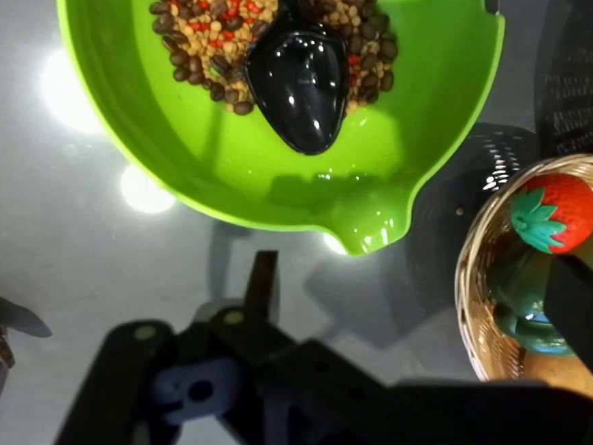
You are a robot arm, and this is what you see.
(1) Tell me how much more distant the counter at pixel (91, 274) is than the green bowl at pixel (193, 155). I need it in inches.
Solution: 1.8
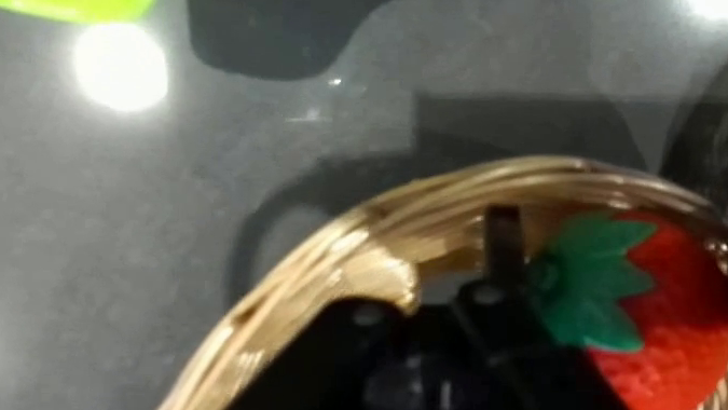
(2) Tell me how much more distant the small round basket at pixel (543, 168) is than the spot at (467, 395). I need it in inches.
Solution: 1.9
